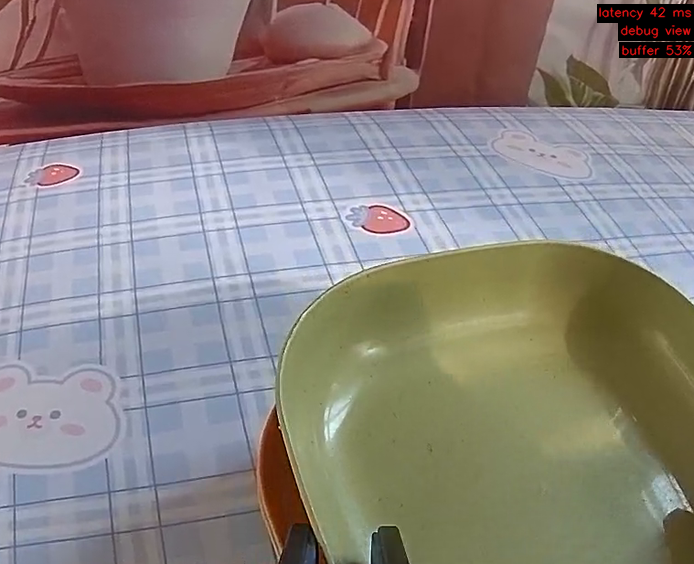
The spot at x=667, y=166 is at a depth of forty-four centimetres.
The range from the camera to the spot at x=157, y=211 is thirty-four centimetres.
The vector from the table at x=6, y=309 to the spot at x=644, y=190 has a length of thirty-seven centimetres.
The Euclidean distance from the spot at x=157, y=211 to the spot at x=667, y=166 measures thirty-four centimetres.
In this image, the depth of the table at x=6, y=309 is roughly twenty-eight centimetres.
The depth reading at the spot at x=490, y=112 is forty-eight centimetres.
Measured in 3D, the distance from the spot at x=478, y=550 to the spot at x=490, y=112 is thirty-six centimetres.
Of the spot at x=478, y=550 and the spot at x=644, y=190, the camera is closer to the spot at x=478, y=550.
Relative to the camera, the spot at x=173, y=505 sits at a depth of twenty-two centimetres.
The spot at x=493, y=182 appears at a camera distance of thirty-nine centimetres.
